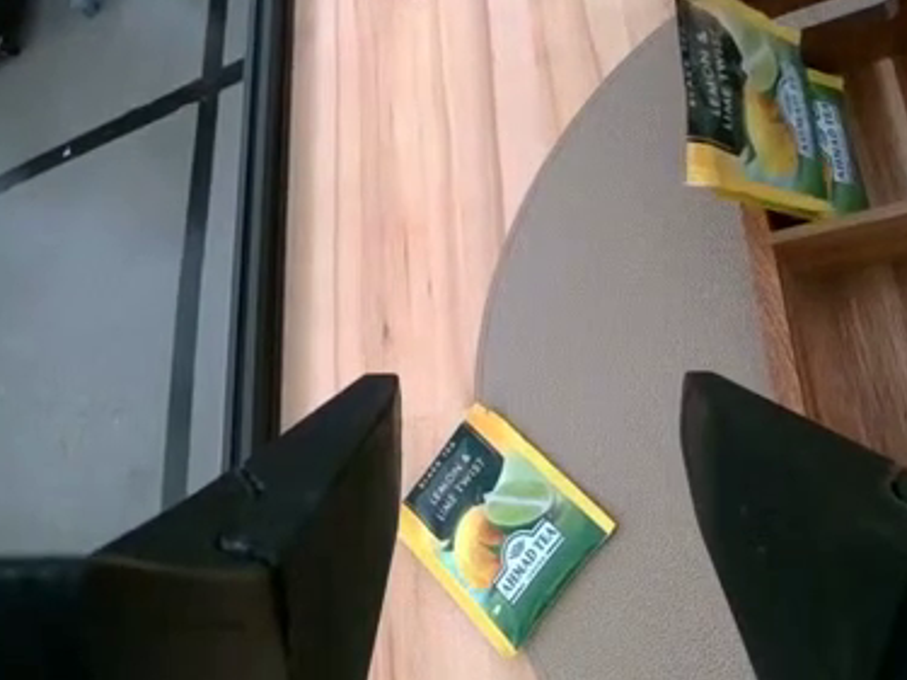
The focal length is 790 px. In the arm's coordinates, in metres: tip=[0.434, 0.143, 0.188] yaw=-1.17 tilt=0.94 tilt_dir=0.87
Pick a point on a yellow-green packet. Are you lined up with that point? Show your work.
Yellow-green packet: at (504, 526)
Where the gripper would land if lowered straight down: (815, 552)
Offset right in the image ≈ -0.109 m
Offset up in the image ≈ 0.016 m
Image right, in the arm's axes = (cos(yaw), sin(yaw)) = (cos(-1.17), sin(-1.17)) = (0.390, -0.921)
Image up, in the arm's axes = (-sin(yaw), cos(yaw)) = (0.921, 0.390)
Move = offset right · image right + offset up · image up = -0.109 · (0.390, -0.921) + 0.016 · (0.921, 0.390) = (-0.028, 0.107) m
Goal = tip + move = (0.434, 0.143) + (-0.028, 0.107) = (0.406, 0.250) m
Length of the move = √((-0.028)² + 0.107²) = 0.111 m
Lined up (within 0.02 m)? 0.111 ≥ 0.02, so no
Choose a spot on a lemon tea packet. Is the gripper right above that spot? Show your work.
Lemon tea packet: at (750, 143)
Where the gripper would land if lowered straight down: (815, 552)
Offset right in the image ≈ 0.015 m, after correcting for the viewing angle (in raw pixels, the point is left of the landing spot)
Offset up in the image ≈ 0.112 m
Image right, in the arm's axes = (cos(yaw), sin(yaw)) = (cos(-1.17), sin(-1.17)) = (0.390, -0.921)
Image up, in the arm's axes = (-sin(yaw), cos(yaw)) = (0.921, 0.390)
Move = offset right · image right + offset up · image up = 0.015 · (0.390, -0.921) + 0.112 · (0.921, 0.390) = (0.109, 0.030) m
Goal = tip + move = (0.434, 0.143) + (0.109, 0.030) = (0.543, 0.173) m
Length of the move = √(0.109² + 0.030²) = 0.113 m
Lined up (within 0.02 m)? 0.113 ≥ 0.02, so no
